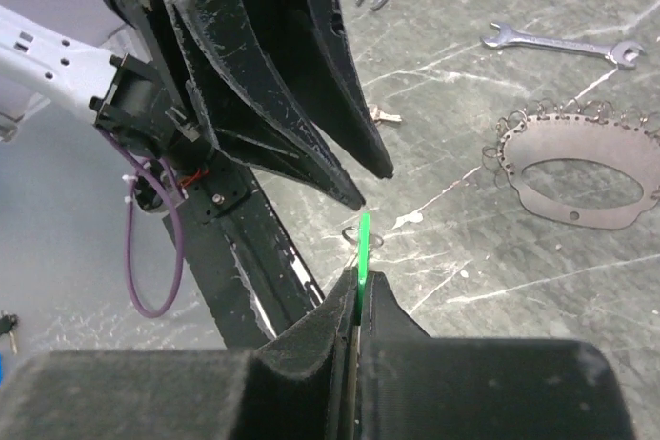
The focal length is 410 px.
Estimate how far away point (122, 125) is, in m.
0.40
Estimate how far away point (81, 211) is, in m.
0.56
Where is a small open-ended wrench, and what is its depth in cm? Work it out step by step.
Location: (616, 52)
Opposite edges: (496, 36), (629, 55)
Apparent span = sqrt((629 - 496)^2 + (55 - 36)^2) = 134 px
Actual span ≈ 14.4 cm
Depth = focal length * actual span / apparent span = 410 * 14.4 / 134 = 44.1 cm
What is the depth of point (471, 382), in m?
0.03
